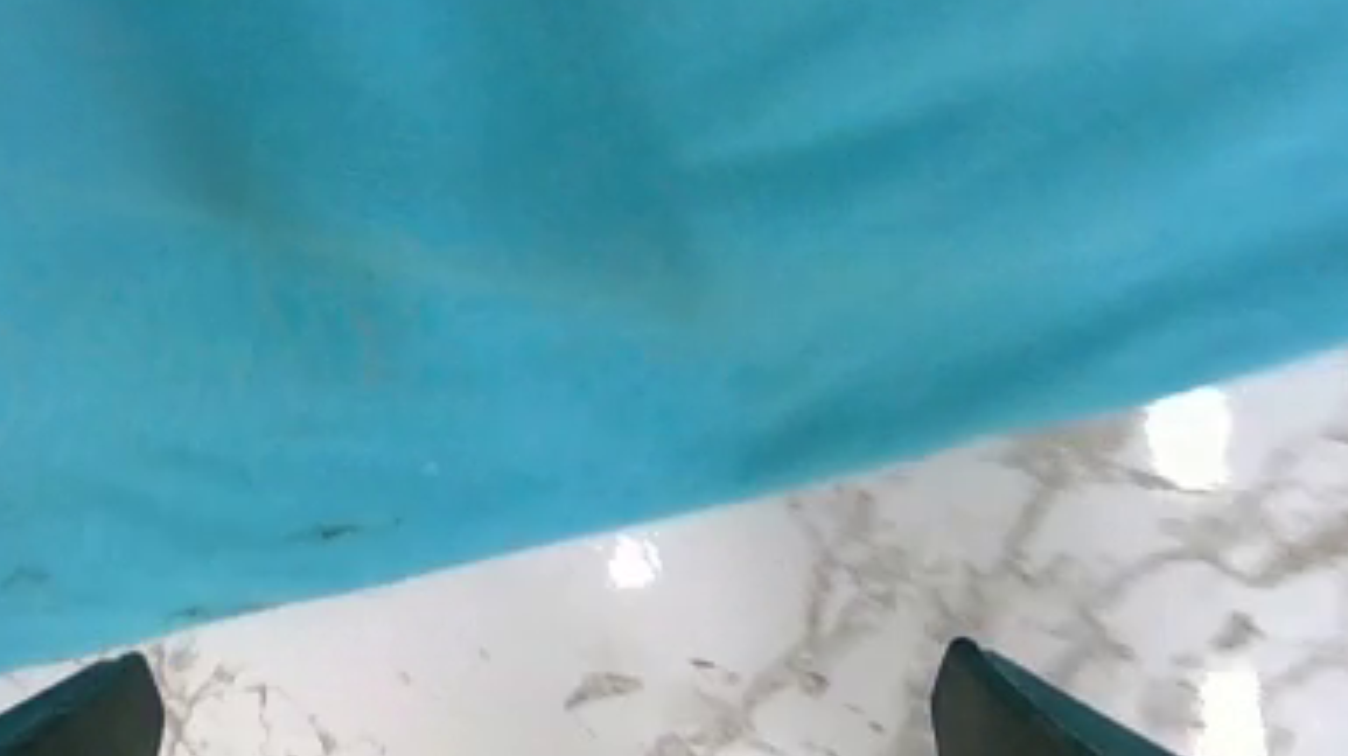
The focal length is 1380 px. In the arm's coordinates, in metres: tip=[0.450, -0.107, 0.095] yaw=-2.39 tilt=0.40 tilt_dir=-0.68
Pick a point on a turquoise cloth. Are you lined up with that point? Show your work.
Turquoise cloth: at (78, 155)
Spot straight below the gripper: (571, 392)
Gap right in the picture ~ -0.073 m
Gap up in the picture ~ 0.039 m
Picture right, in the arm's axes = (cos(yaw), sin(yaw)) = (cos(-2.39), sin(-2.39)) = (-0.731, -0.683)
Picture up, in the arm's axes = (-sin(yaw), cos(yaw)) = (0.683, -0.731)
Move = gap right * picture right + gap up * picture up = -0.073 * (-0.731, -0.683) + 0.039 * (0.683, -0.731) = (0.080, 0.021) m
New position = tip + move = (0.450, -0.107) + (0.080, 0.021) = (0.530, -0.086) m
Length of the move = sqrt(0.080**2 + 0.021**2) = 0.083 m
Lined up (within 0.02 m)? 0.083 >= 0.02, so no
